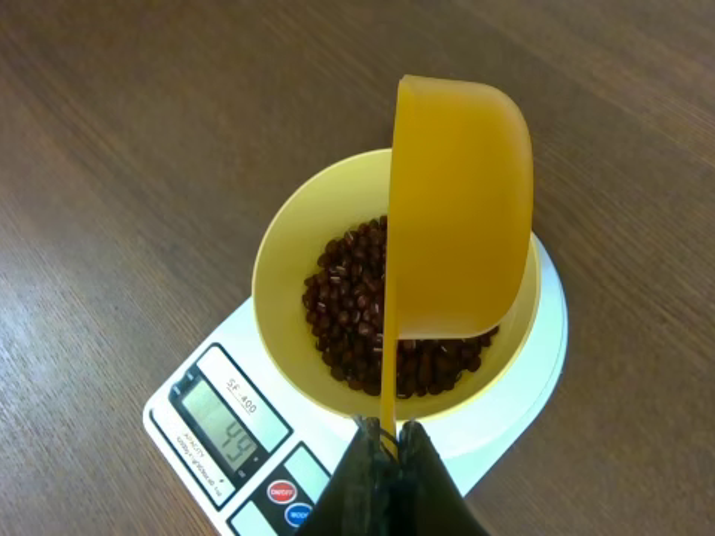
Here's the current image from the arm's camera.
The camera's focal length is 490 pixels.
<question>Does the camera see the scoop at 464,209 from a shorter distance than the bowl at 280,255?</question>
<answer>yep</answer>
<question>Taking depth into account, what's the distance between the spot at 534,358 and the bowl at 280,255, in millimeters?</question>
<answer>127 mm</answer>
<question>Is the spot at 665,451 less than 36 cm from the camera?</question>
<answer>yep</answer>
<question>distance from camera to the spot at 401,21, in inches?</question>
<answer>14.1 in</answer>
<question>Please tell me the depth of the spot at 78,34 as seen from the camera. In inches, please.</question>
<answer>16.5 in</answer>
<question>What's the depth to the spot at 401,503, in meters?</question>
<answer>0.071 m</answer>
